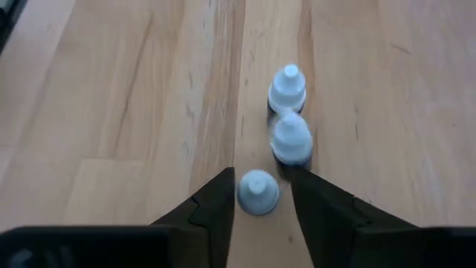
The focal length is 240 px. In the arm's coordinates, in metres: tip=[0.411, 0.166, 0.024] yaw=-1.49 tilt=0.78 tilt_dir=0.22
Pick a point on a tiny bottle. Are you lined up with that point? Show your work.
Tiny bottle: pixel (286, 92)
Spot straight below the gripper: (264, 186)
Gap right in the picture ≈ 0.013 m
Gap up in the picture ≈ 0.033 m
Picture right, in the arm's axes = (cos(yaw), sin(yaw)) = (cos(-1.49), sin(-1.49)) = (0.081, -0.997)
Picture up, in the arm's axes = (-sin(yaw), cos(yaw)) = (0.997, 0.081)
Move = gap right · picture right + gap up · picture up = 0.013 · (0.081, -0.997) + 0.033 · (0.997, 0.081) = (0.034, -0.010) m
Target = tip + move = (0.411, 0.166) + (0.034, -0.010) = (0.445, 0.156) m
Distance to move = √(0.034² + (-0.010)²) = 0.035 m
Lined up (within 0.02 m)? 0.035 ≥ 0.02, so no
